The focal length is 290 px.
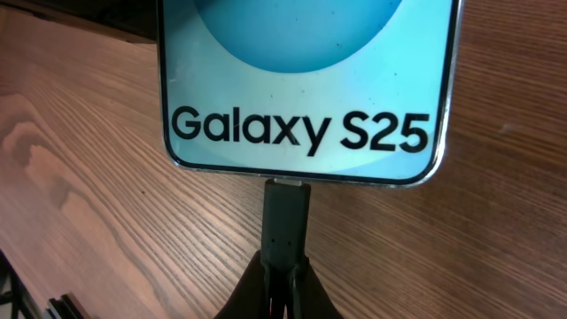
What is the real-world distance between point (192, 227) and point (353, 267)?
0.491 feet

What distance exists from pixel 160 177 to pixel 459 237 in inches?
10.18

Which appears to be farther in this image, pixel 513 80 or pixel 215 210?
pixel 215 210

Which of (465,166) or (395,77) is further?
(465,166)

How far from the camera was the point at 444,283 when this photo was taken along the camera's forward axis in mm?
172

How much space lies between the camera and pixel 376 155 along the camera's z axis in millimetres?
69

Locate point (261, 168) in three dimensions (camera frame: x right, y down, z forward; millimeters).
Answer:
(-5, 3, 76)

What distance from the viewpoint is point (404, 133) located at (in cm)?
6.7

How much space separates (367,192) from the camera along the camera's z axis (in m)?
0.196

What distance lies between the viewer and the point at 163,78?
0.251 ft

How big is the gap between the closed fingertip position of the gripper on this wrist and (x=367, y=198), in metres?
0.117

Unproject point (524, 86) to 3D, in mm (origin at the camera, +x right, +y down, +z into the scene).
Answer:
(138, -41, 161)

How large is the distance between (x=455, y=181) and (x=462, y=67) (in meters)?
0.070

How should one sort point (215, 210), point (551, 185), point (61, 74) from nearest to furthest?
point (551, 185) < point (215, 210) < point (61, 74)

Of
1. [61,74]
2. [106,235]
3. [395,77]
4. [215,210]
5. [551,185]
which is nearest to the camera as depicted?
[395,77]

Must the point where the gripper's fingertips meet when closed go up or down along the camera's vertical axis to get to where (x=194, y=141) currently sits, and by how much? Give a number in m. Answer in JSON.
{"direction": "up", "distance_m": 0.040}

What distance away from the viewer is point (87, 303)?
336mm

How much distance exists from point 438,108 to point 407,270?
150 millimetres

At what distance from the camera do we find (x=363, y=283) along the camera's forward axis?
7.61 inches

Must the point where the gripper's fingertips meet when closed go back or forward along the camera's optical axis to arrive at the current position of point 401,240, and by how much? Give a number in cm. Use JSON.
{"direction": "forward", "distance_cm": 8.9}

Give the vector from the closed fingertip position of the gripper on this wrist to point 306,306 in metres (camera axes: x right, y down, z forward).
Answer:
(0.006, -0.004, -0.034)

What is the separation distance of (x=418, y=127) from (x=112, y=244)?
1.150ft

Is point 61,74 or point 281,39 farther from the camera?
point 61,74

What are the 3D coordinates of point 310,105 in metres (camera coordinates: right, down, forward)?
(0.007, -0.013, 0.070)

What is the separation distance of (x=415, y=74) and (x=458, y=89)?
139mm

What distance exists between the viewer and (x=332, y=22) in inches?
2.55

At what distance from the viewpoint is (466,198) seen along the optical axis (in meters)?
0.169
